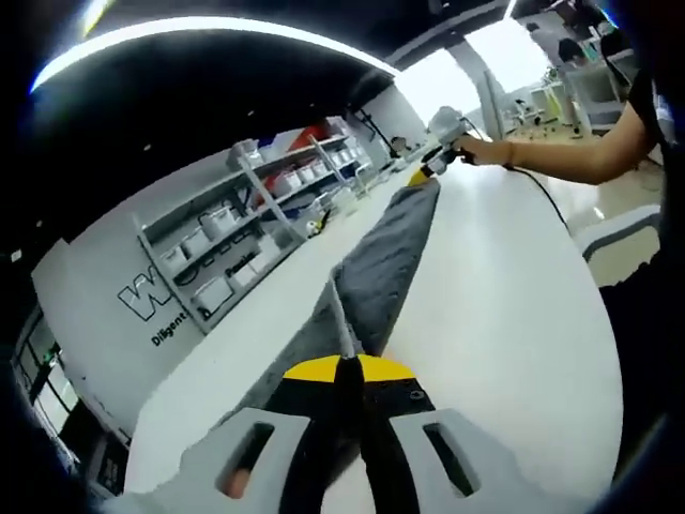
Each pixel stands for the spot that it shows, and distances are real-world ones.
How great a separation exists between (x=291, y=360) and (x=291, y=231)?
8.019ft

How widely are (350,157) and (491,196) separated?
4307mm

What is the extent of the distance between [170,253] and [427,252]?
92.33 inches

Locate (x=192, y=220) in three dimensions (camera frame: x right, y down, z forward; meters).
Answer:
(-1.965, -0.455, 2.380)

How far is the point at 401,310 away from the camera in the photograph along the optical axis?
223mm

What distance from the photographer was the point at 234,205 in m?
2.865

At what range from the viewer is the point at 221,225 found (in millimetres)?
2081

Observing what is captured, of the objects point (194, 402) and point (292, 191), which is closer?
point (194, 402)

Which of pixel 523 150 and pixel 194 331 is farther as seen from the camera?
pixel 194 331

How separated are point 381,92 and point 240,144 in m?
4.753

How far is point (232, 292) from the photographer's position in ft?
7.302

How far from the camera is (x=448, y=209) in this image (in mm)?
372

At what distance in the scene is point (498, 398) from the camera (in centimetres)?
8.5

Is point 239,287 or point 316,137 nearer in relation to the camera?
point 239,287

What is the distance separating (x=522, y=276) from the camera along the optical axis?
0.470ft

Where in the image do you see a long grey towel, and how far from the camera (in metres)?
(380, 273), 0.307 metres

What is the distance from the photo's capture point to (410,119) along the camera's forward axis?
205.70 inches

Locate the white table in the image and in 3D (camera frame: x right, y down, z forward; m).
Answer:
[503, 289], at (0.128, 0.027, 0.151)

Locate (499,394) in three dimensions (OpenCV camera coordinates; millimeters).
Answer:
(85, 78, 87)
